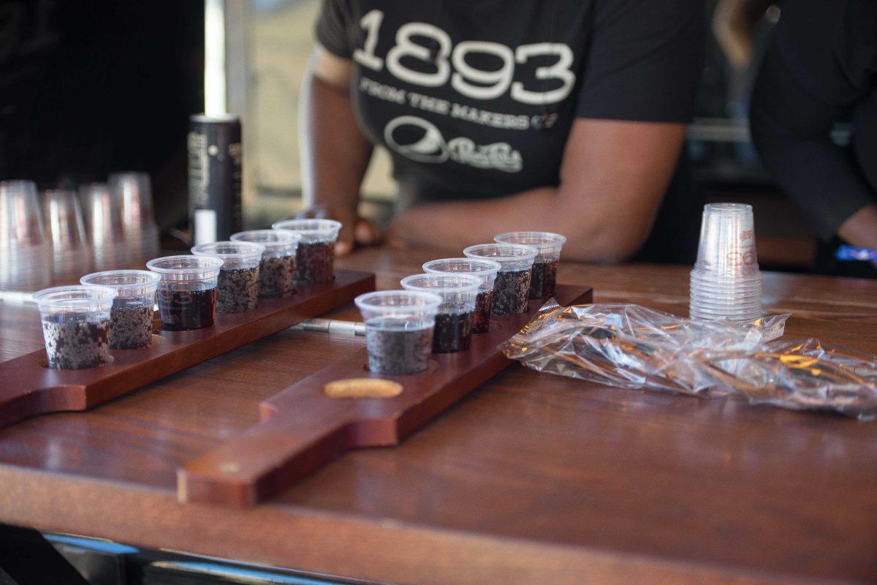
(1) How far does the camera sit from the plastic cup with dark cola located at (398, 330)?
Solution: Approximately 115.2 centimeters
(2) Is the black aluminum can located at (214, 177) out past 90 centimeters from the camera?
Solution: Yes
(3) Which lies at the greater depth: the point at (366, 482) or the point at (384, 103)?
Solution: The point at (384, 103)
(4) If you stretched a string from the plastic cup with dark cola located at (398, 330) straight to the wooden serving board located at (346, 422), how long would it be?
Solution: Approximately 10.9 centimeters
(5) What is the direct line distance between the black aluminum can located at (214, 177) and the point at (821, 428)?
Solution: Approximately 75.4 centimeters
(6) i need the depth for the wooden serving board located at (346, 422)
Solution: Approximately 107.5 centimeters
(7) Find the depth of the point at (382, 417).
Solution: Approximately 108.3 centimeters
